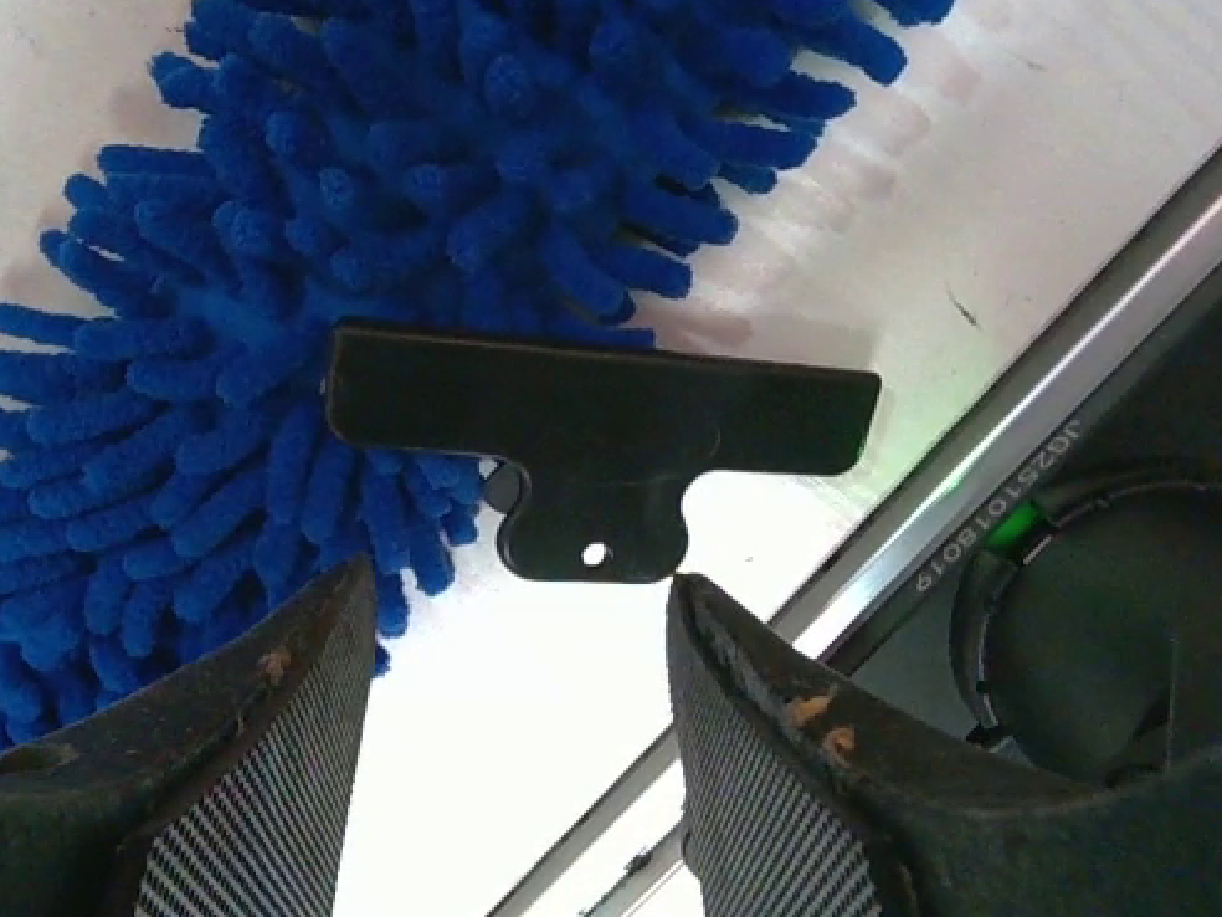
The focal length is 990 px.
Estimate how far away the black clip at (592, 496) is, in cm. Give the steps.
True size ≈ 4.3 cm
Opposite edges: (584, 581), (607, 348)
Apparent size = √((607 - 584)² + (581 - 348)²) = 234 px
Depth = focal length × true size / apparent size = 990 × 4.3 / 234 = 18.2 cm
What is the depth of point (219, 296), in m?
0.169
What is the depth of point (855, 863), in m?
0.065
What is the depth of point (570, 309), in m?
0.170
